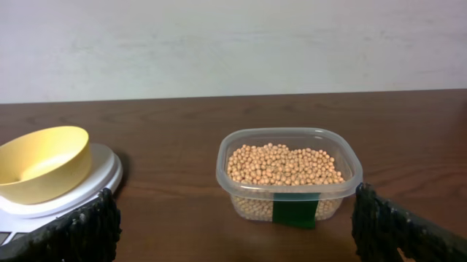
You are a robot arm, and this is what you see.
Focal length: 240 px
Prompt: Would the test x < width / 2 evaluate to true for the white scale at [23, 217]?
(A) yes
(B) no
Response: (A)

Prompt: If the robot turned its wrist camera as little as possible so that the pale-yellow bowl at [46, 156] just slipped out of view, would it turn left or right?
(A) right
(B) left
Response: (A)

